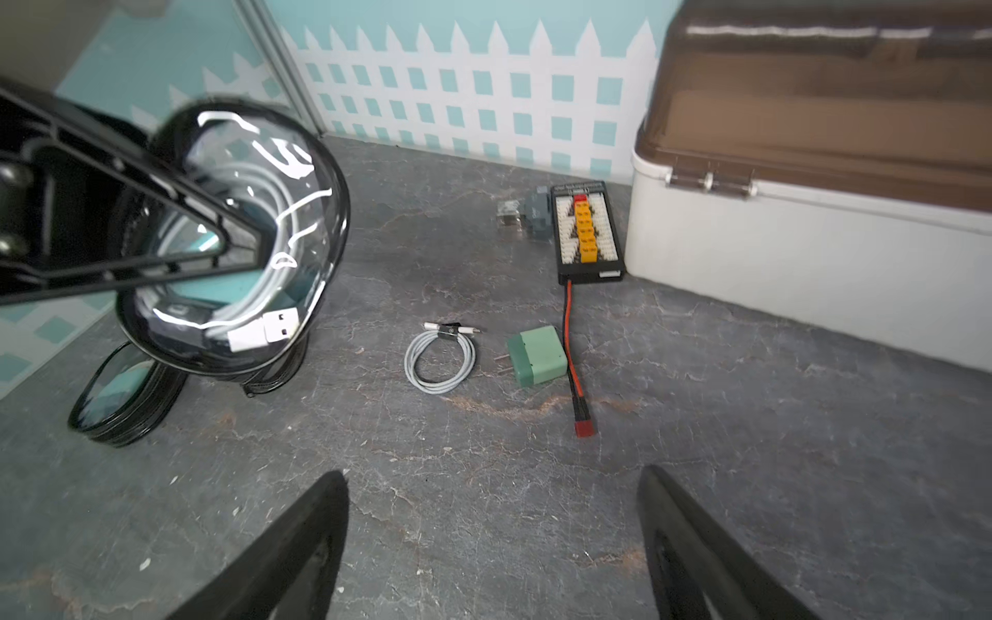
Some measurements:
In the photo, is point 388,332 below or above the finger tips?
above
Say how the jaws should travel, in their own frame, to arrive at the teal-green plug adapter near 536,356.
right 1.6 inches, down 3.5 inches, forward 7.4 inches
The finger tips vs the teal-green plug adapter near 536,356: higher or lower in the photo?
lower
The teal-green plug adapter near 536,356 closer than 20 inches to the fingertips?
yes
